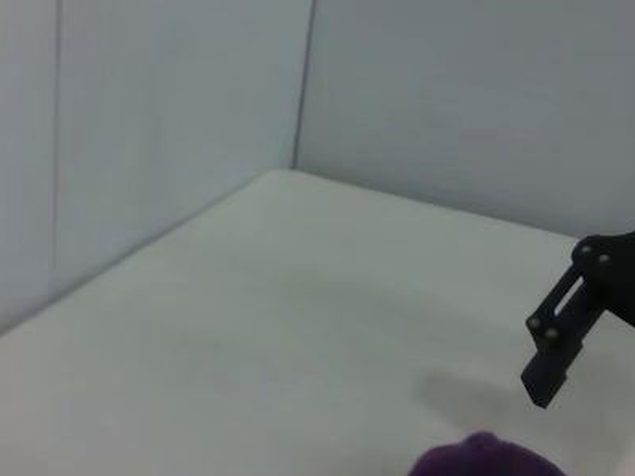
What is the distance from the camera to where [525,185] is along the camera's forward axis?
86.4cm

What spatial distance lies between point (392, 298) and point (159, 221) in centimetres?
17.9

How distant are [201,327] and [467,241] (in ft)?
0.944

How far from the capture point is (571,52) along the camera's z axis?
815mm

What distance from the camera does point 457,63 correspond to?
848 millimetres

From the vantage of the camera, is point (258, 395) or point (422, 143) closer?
point (258, 395)

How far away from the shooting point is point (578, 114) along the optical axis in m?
0.830

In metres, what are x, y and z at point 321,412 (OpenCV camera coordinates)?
(0.002, 0.097, 0.544)

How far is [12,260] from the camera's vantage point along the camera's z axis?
0.559 meters

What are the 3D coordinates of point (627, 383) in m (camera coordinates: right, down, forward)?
(0.193, 0.092, 0.632)

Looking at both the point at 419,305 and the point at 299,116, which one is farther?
the point at 299,116

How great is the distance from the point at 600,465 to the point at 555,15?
406 millimetres

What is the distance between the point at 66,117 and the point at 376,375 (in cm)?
24.0

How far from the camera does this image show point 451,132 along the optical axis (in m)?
0.869

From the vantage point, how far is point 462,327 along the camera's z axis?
0.668 m

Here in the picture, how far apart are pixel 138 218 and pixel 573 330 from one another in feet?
1.124

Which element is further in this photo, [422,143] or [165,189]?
[422,143]

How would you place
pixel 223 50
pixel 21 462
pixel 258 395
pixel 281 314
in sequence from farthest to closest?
pixel 223 50 → pixel 281 314 → pixel 258 395 → pixel 21 462

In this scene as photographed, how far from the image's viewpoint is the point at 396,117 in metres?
0.882

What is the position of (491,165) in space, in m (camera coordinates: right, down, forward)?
(0.151, -0.063, 0.868)

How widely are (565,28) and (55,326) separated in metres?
0.479

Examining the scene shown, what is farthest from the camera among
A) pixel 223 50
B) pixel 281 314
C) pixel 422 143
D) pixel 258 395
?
pixel 422 143

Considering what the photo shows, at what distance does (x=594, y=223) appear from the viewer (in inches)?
33.61
